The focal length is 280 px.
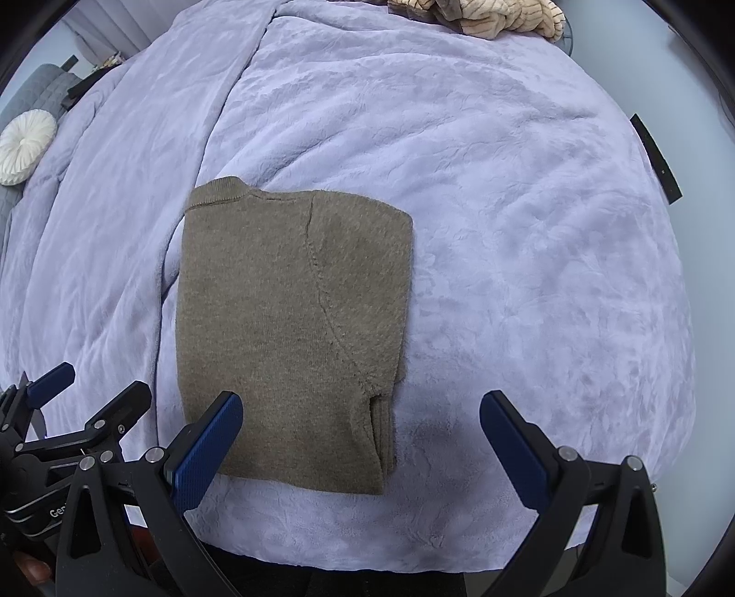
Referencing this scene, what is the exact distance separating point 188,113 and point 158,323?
14.16 inches

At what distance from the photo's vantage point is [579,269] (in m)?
0.232

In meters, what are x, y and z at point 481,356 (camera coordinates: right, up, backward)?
(0.107, -0.040, -0.235)

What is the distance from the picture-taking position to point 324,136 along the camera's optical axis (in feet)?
0.949

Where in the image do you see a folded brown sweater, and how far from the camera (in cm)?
(294,331), 22.3 cm

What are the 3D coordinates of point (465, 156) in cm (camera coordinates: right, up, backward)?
(11.9, 17.8, -27.3)

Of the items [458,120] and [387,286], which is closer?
[387,286]

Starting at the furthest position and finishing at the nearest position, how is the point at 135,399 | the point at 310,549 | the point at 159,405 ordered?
the point at 159,405 → the point at 310,549 → the point at 135,399

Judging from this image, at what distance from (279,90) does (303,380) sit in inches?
15.19

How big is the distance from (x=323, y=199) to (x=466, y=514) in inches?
12.86

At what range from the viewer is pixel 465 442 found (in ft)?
0.715

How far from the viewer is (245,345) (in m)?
0.224

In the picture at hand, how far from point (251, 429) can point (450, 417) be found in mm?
172

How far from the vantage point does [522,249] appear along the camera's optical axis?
25.0cm

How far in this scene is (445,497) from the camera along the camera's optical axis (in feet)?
0.670

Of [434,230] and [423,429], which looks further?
[434,230]

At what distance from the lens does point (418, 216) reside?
0.269 meters

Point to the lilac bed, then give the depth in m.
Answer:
(528, 229), 0.249 m

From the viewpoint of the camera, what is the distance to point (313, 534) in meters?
0.203
